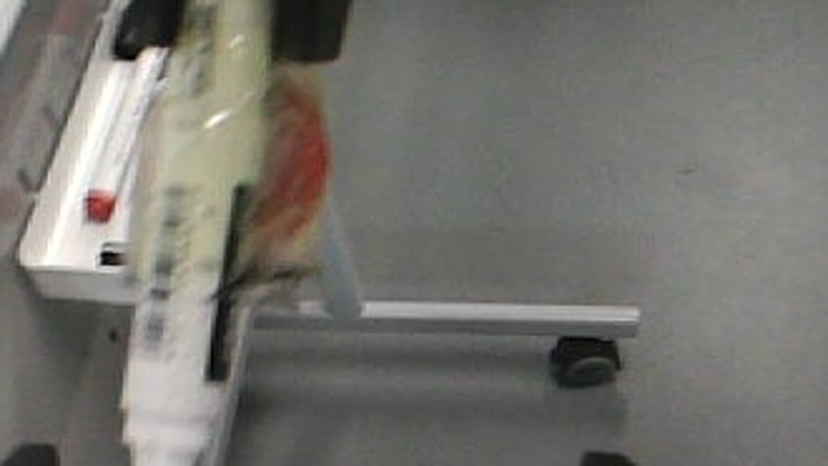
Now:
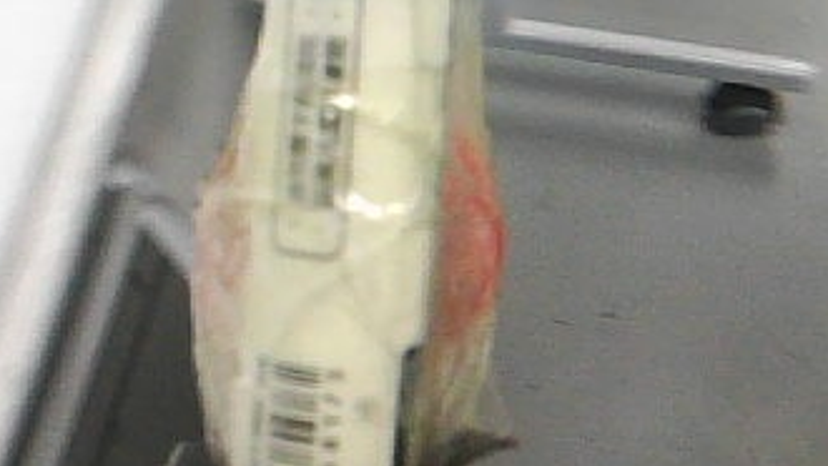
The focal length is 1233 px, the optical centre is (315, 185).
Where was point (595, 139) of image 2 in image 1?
[459, 407]
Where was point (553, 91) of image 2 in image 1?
[414, 366]
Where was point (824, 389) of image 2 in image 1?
out of view
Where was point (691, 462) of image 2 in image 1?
out of view
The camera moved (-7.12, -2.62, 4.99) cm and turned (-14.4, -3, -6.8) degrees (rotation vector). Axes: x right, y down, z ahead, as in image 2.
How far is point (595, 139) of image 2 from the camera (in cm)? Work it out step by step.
In image 1: (459, 407)
Lens distortion: small
Without the rotation = (459, 407) rotated by (14.4, 3, 6.8) degrees = (514, 115)
Disparity in x = 514 − 595 = -81 px
Pixels from centre = 514 − 315 = 199 px
Depth = (focal length × move right − pixels from centre × move ahead) / disparity = (1233 × (-7.12) − 199 × 4.99) / (-81) = (-8778.96 − 993.01) / (-81) = -9771.97 / (-81) = 120.6 cm
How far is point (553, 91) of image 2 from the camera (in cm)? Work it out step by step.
In image 1: (414, 366)
Lens distortion: small
Without the rotation = (414, 366) rotated by (14.4, 3, 6.8) degrees = (475, 69)
Disparity in x = 475 − 553 = -78 px
Pixels from centre = 475 − 315 = 160 px
Depth = (focal length × move right − pixels from centre × move ahead) / disparity = (1233 × (-7.12) − 160 × 4.99) / (-78) = (-8778.96 − 798.4) / (-78) = -9577.36 / (-78) = 122.8 cm
